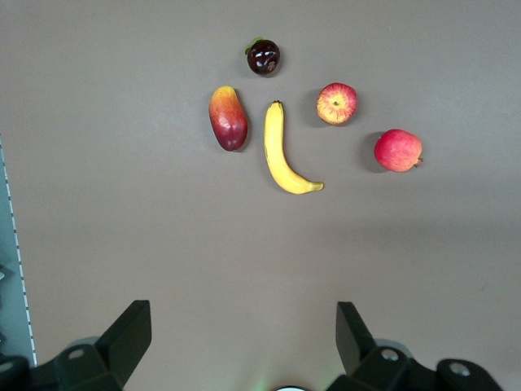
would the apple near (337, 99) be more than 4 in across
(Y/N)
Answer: N.
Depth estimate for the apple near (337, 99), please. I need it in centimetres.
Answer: Roughly 55 cm.
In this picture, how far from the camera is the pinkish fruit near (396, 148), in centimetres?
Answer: Roughly 54 cm.
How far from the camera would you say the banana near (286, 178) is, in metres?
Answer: Roughly 0.61 m.
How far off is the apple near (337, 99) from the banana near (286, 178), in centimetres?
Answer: Roughly 17 cm.
